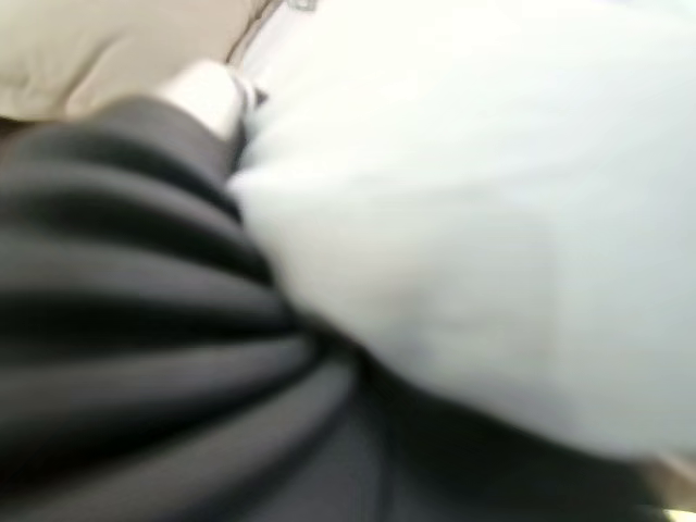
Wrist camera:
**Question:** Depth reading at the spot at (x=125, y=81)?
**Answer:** 40.1 cm

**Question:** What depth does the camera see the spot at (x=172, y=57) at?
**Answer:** 41.0 cm

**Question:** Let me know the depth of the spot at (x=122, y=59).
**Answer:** 40.0 cm

